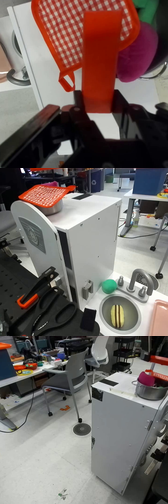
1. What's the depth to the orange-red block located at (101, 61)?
15.2 centimeters.
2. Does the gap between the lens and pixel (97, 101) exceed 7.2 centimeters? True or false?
True.
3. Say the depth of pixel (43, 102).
31.6 centimeters.
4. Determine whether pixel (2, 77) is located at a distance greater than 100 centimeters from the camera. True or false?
False.
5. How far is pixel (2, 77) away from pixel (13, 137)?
67.3 centimeters.
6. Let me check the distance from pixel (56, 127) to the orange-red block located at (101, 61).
7.1 centimeters.
